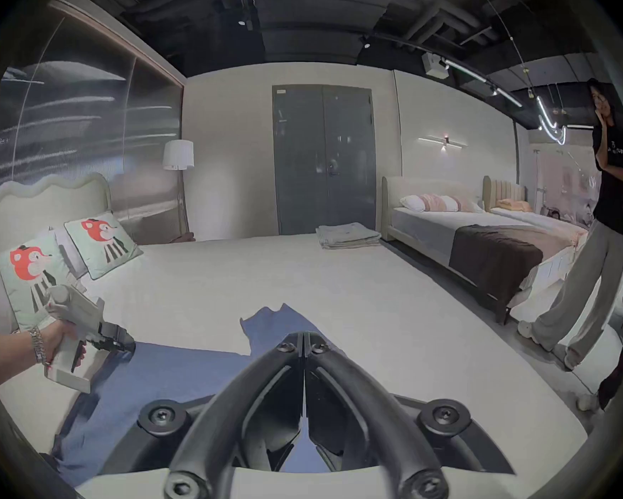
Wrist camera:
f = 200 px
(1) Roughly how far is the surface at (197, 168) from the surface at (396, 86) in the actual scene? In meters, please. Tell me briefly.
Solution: Around 3.28 m.
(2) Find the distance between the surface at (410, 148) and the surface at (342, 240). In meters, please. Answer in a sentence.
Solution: They're about 2.64 m apart.
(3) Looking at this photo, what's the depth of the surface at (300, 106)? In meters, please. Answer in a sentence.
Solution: Its depth is about 2.35 m.
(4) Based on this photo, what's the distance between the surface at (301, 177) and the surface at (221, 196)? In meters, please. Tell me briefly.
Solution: Straight line: 1.14 m.
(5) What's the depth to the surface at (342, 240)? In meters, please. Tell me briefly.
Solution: 0.96 m, roughly.
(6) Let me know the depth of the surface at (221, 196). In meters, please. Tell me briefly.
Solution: Roughly 2.58 m from the viewpoint.
